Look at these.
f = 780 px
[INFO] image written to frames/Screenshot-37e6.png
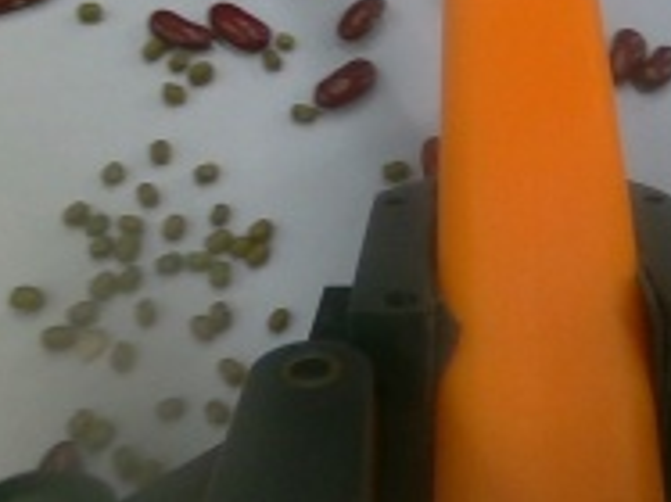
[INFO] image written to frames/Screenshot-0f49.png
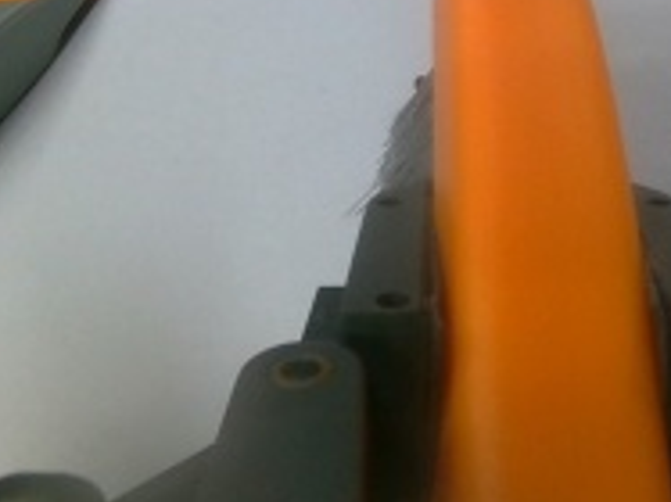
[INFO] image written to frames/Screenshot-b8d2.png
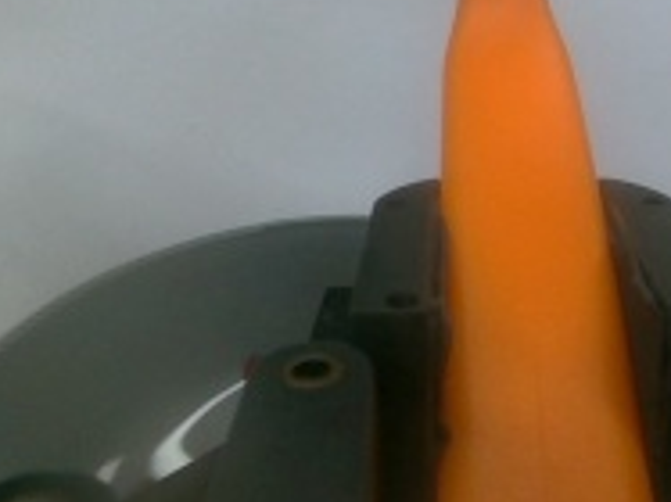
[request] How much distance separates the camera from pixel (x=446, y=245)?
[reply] 9.7 cm.
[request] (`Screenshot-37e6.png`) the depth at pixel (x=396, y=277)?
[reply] 8.3 cm.
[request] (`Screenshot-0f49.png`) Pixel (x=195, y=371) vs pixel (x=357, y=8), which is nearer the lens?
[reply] Pixel (x=195, y=371).
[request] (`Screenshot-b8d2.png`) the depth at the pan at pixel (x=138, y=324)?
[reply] 19.8 cm.
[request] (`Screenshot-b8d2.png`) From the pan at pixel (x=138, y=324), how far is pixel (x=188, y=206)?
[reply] 7.9 cm.
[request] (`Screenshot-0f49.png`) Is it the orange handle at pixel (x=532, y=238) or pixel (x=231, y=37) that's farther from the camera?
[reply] Pixel (x=231, y=37).
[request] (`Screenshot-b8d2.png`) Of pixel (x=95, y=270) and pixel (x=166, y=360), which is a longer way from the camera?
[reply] Pixel (x=95, y=270).
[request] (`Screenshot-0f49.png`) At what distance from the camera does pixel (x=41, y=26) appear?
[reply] 27.4 cm.
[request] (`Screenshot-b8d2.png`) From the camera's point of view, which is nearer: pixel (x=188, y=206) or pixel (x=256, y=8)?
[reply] Pixel (x=188, y=206).
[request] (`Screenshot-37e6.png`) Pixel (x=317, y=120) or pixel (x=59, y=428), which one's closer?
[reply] Pixel (x=59, y=428).
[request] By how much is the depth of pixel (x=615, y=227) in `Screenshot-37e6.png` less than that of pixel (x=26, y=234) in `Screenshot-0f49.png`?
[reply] 15.6 cm.
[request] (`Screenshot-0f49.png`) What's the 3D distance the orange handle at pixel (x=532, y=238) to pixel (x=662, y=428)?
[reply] 2.2 cm.
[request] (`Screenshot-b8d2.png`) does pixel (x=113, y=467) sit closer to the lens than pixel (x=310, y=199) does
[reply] Yes.
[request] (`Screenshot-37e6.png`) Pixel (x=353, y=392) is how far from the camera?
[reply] 6.9 cm.
